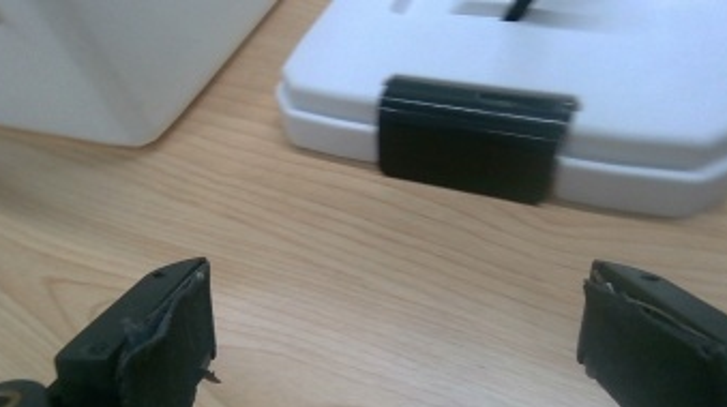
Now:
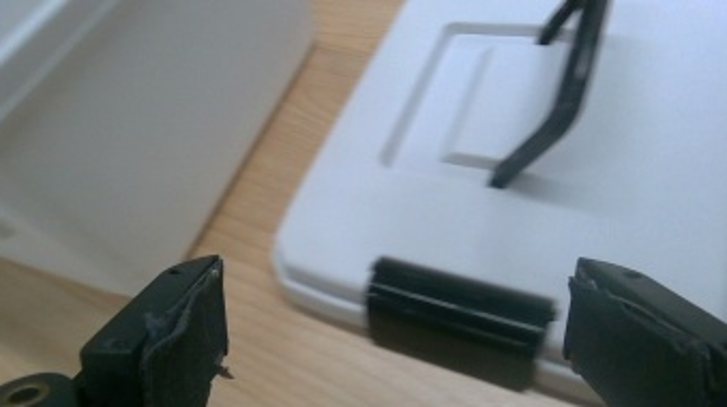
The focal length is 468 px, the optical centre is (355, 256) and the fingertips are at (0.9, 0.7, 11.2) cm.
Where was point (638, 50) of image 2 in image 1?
out of view
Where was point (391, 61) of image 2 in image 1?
out of view
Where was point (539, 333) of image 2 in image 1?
[562, 125]
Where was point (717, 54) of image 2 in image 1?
out of view
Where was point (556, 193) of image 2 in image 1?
[569, 22]
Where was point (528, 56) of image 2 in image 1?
out of view
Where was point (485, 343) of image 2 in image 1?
[505, 144]
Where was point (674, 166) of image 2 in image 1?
out of view
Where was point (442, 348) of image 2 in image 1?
[458, 161]
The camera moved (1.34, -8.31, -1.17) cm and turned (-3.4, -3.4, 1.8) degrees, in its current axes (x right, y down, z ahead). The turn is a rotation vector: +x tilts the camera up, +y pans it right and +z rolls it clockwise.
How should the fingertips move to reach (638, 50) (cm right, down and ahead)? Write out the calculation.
In image 1: out of view, so can't triangulate
Estimated depth ≈ 21.7 cm
Right of the camera ≈ 13.3 cm
Down from the camera ≈ -9.7 cm
Offset = (right, down, depth) - fingertips = (13.3, -9.7, 21.7) - (0.9, 0.7, 11.2) = (12.4, -10.4, 10.5) cm
Would closing now pinch that exact spot? no
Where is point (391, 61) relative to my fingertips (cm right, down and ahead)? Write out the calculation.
In image 1: out of view, so can't triangulate
Estimated depth ≈ 25.6 cm
Right of the camera = (x - centre x) × depth / focal length = (391 - 355) × 25.6 / 468 = 2.0 cm
Down from the camera = (y - centre y) × depth / focal length = (61 - 256) × 25.6 / 468 = -10.7 cm
Offset = (right, down, depth) - fingertips = (2.0, -10.7, 25.6) - (0.9, 0.7, 11.2) = (1.1, -11.4, 14.4) cm
Would closing now pinch that exact spot? no
